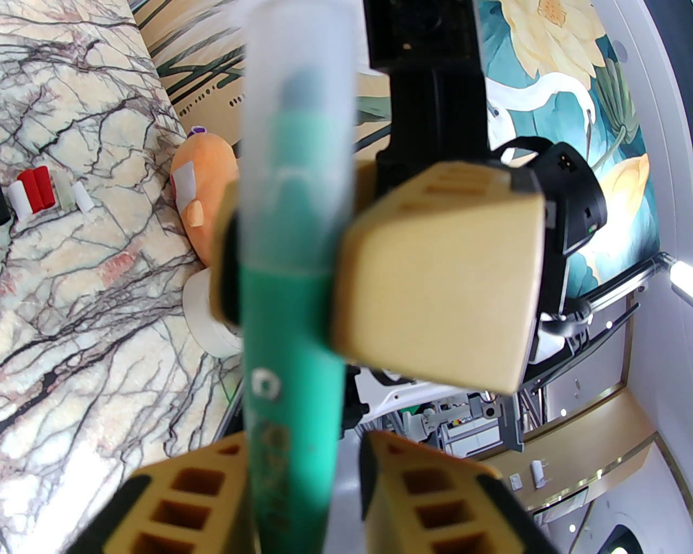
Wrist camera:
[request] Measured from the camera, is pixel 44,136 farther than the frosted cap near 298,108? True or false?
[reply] true
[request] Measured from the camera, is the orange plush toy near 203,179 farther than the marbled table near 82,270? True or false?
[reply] true
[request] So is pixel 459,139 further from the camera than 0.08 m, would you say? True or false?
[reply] true
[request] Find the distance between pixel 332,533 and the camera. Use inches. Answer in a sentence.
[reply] Pixel 332,533 is at a depth of 18.8 in.
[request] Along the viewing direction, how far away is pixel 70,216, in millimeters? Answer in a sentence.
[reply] From the lens, pixel 70,216 is about 279 mm away.
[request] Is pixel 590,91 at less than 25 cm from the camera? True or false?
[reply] false
